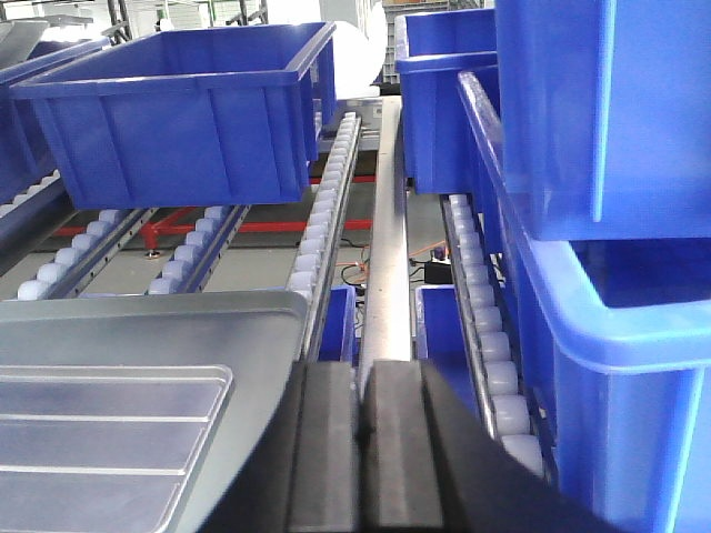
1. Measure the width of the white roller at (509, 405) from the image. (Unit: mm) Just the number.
22
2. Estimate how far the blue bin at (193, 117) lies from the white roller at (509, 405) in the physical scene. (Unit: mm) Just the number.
475
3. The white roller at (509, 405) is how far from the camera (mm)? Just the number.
403
